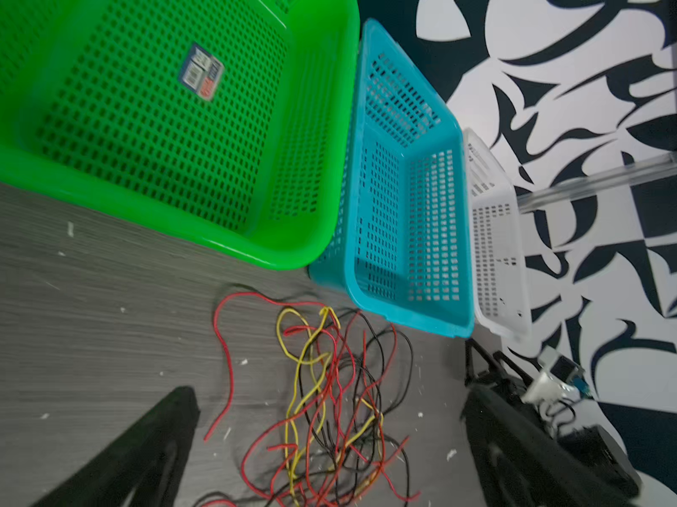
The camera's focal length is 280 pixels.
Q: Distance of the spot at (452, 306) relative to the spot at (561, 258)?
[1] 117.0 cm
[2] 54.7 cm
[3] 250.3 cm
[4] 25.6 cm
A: 2
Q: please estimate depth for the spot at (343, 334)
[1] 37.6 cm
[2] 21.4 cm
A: 1
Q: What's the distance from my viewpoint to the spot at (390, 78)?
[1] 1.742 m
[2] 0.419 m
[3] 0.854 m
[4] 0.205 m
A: 2
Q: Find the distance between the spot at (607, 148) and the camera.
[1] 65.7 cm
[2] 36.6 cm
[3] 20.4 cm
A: 1
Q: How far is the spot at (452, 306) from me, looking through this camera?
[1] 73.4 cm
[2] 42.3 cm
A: 2
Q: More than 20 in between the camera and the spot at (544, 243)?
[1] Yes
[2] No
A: 1
